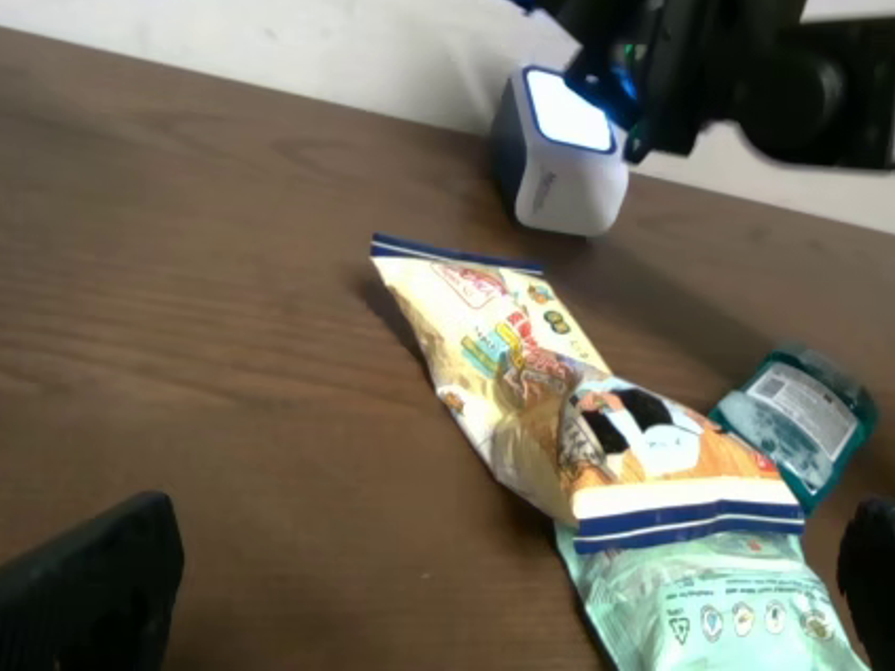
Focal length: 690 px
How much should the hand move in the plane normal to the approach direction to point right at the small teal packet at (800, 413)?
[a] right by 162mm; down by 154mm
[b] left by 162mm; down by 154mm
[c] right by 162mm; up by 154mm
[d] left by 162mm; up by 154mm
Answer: [a] right by 162mm; down by 154mm
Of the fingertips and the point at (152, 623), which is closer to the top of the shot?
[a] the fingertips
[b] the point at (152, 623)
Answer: [a] the fingertips
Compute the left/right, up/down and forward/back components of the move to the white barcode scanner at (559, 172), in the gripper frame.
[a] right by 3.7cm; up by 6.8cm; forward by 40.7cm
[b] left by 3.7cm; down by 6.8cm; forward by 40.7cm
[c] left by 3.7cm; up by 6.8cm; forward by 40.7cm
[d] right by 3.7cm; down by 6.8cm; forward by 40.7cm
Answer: [d] right by 3.7cm; down by 6.8cm; forward by 40.7cm
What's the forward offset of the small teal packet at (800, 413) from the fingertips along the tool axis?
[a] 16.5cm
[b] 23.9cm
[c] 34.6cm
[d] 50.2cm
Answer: [b] 23.9cm
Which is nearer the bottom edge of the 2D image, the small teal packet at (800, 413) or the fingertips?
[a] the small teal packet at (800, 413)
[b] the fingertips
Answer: [b] the fingertips
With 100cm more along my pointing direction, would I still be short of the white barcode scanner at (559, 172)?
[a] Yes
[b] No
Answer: [b] No
